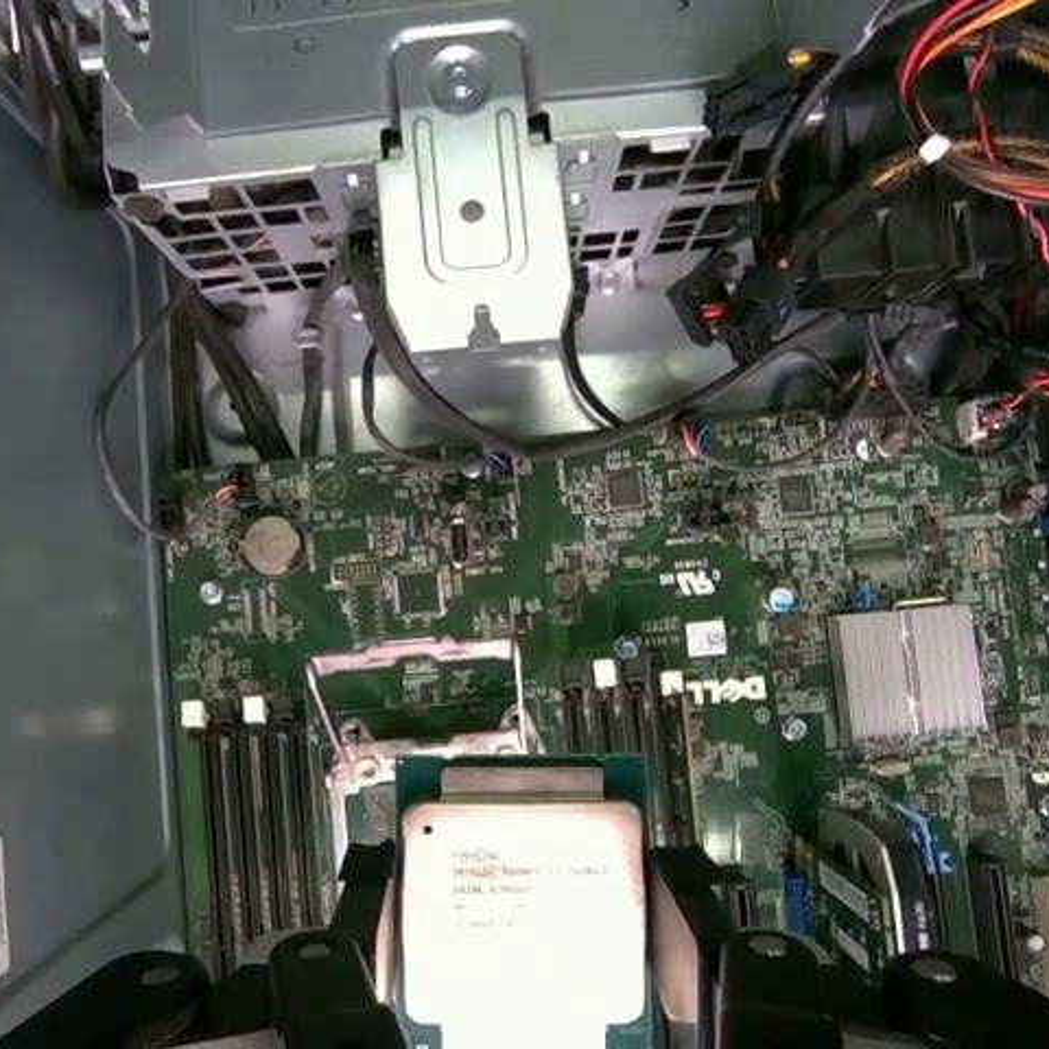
Prompt: Compared to the green motherboard at (637, 599), is the silver heatsink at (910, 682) more to the left or to the right in this photo?
(A) left
(B) right
Response: (B)

Prompt: Is the silver heatsink less wide than 3in?
(A) Yes
(B) No
Response: (A)

